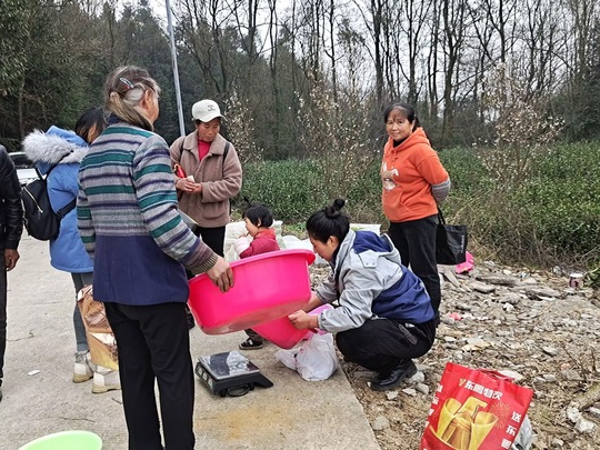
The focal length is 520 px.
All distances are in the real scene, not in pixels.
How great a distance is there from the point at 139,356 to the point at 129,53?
27.9 m

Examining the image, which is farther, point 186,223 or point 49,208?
point 49,208

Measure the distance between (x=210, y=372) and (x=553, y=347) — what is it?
235cm

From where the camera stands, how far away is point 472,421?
2.19 meters

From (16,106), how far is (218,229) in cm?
1622

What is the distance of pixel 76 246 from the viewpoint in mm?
3031

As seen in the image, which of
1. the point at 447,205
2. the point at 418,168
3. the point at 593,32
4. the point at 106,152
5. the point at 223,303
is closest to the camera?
the point at 106,152

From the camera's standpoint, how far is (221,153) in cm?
365

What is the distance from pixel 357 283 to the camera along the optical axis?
2.82 meters

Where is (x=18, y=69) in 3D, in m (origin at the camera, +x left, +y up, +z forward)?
(7.16, 3.96, 12.78)

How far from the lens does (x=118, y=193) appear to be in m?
1.88

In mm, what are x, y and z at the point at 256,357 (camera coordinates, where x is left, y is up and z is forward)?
(298, -892, 3501)

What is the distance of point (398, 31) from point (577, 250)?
24.2 meters

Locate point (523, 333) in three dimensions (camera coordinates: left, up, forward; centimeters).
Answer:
(-166, -81, 400)

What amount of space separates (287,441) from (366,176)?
7828 mm

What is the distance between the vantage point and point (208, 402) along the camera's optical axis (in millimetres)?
2876

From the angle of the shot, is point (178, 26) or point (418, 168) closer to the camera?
point (418, 168)

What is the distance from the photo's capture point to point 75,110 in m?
18.6

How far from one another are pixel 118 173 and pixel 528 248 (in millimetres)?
5795

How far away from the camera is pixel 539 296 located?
5.02 metres

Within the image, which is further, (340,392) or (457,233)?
(457,233)

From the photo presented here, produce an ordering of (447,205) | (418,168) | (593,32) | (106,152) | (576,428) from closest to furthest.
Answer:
(106,152) < (576,428) < (418,168) < (447,205) < (593,32)

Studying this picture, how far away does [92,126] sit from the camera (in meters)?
2.93
